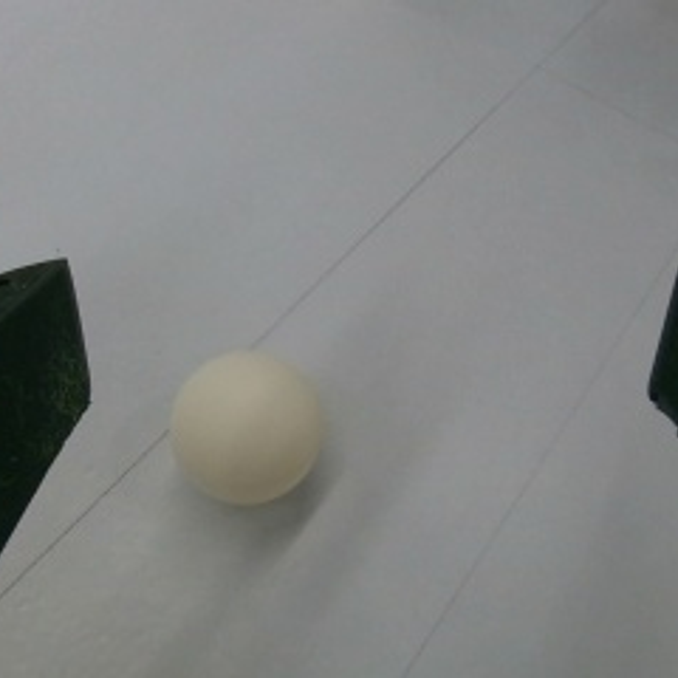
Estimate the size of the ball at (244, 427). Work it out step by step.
Real size: about 3.9 cm
Edge pixels: (192, 375), (300, 482)
Apparent size = sqrt((300 - 192)^2 + (482 - 375)^2) = 152 px
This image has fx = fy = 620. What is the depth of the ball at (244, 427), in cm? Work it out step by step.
Depth = focal length * real size / apparent size = 620 * 3.9 / 152 = 15.9 cm
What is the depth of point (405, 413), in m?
0.188
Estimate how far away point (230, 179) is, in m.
0.232
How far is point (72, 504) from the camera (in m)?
0.166
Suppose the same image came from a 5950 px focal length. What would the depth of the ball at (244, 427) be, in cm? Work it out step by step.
Depth = focal length * real size / apparent size = 5950 * 3.9 / 152 = 152.7 cm
